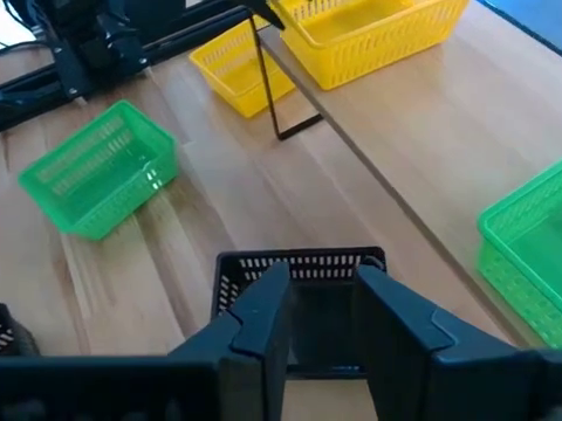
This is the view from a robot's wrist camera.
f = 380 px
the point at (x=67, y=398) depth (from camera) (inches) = 1.4
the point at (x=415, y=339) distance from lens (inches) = 2.6
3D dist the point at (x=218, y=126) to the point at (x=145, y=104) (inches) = 4.8
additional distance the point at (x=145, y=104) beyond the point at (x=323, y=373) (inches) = 8.1
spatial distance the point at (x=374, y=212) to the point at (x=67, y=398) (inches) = 16.2
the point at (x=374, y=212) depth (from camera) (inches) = 16.9
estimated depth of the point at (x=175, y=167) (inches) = 18.3
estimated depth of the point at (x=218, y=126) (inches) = 20.3
